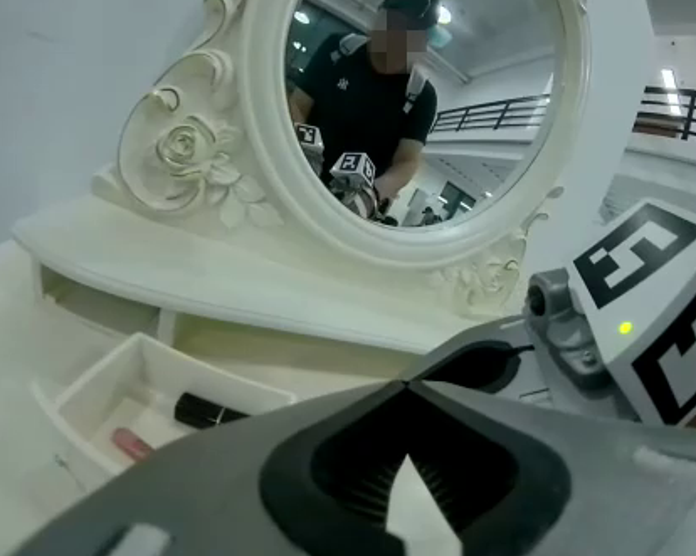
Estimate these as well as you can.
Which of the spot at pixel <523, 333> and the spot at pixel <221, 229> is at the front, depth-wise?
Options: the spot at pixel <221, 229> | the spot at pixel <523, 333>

the spot at pixel <523, 333>

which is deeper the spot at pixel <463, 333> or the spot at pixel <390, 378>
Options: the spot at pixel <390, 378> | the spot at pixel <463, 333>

the spot at pixel <390, 378>

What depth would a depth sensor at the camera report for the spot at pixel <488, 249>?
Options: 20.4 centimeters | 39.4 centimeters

39.4 centimeters

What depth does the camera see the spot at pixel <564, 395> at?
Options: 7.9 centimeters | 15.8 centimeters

7.9 centimeters

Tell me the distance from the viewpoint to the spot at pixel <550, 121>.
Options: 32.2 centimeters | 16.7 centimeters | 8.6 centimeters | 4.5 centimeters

32.2 centimeters

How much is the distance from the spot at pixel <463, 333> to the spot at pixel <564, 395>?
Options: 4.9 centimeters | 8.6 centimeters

8.6 centimeters

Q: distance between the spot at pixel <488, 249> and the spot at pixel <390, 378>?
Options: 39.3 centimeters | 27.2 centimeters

27.2 centimeters

